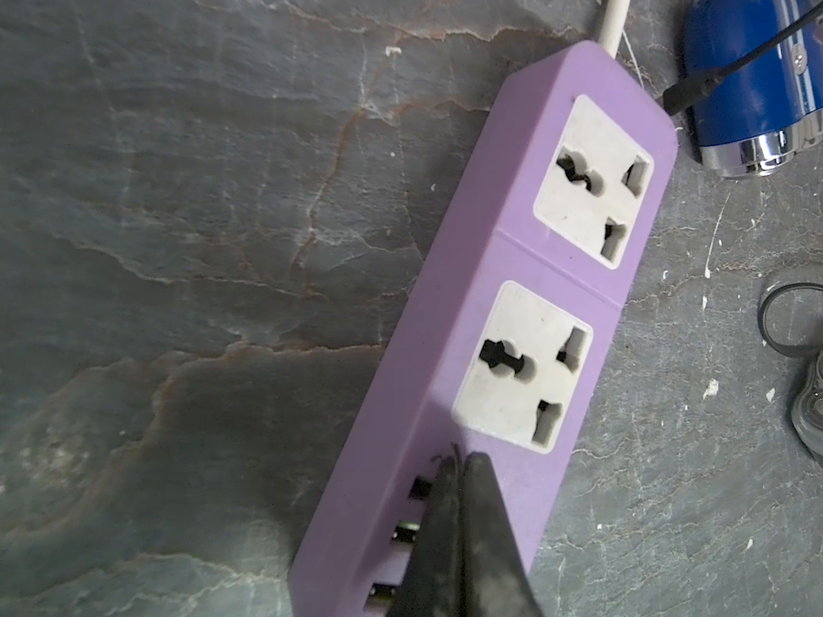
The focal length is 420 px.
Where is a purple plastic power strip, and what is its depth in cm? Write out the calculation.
Location: (552, 269)
Edge pixels: (400, 320), (589, 402)
Apparent size = sqrt((589 - 400)^2 + (402 - 320)^2) = 206 px
Actual size: about 5.6 cm
Distance = focal length * actual size / apparent size = 420 * 5.6 / 206 = 11.4 cm
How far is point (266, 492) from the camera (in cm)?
10.7
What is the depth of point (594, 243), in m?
0.113
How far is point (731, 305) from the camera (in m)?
0.197
